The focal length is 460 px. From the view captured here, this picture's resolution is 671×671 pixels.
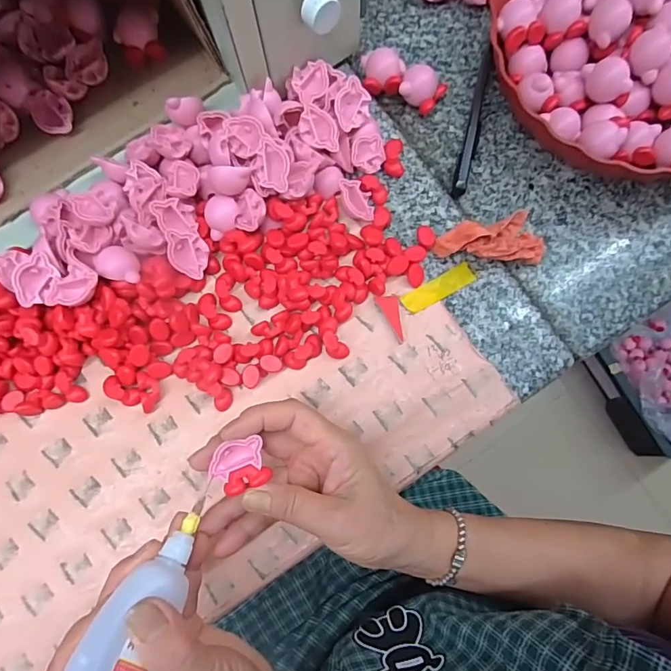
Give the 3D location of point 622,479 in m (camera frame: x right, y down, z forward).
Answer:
(0.691, 0.352, 1.045)

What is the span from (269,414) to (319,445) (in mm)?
37

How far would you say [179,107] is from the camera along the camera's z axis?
366 mm

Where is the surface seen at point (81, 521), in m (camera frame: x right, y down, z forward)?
(-0.184, 0.138, 0.324)

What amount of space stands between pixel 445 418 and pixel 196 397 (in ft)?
0.62

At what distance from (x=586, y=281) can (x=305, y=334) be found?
231 millimetres

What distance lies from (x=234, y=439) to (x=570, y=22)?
0.41m

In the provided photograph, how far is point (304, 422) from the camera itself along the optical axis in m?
0.28

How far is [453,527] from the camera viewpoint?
287mm

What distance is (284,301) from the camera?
1.150ft

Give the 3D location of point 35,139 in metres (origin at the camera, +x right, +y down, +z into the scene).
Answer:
(-0.239, -0.153, 0.389)

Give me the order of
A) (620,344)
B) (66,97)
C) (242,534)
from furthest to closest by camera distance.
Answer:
(620,344)
(66,97)
(242,534)

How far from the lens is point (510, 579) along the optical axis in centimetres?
29.5

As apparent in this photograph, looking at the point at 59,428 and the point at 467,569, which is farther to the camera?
the point at 59,428

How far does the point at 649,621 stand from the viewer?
0.28m

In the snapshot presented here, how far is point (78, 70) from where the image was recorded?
388mm

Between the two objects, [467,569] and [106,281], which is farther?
[106,281]

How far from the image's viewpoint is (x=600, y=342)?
35.6 centimetres

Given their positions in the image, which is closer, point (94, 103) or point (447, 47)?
point (94, 103)

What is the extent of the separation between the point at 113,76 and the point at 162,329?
216 mm

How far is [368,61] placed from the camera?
0.41 m

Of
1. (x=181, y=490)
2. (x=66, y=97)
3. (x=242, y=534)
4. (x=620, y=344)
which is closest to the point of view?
(x=242, y=534)

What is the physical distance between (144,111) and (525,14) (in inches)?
12.27
